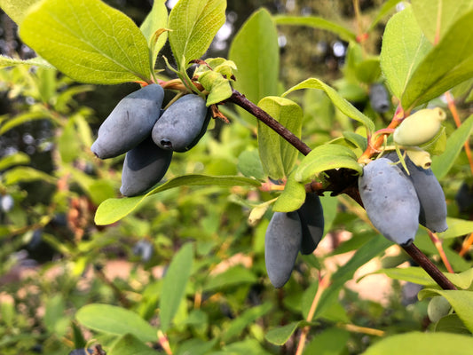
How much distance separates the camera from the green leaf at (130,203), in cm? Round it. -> Approximately 14 cm
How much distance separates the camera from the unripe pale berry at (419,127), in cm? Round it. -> Approximately 12 cm
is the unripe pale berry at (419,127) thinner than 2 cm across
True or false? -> True
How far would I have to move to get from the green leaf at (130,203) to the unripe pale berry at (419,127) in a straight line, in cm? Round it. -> Approximately 8 cm
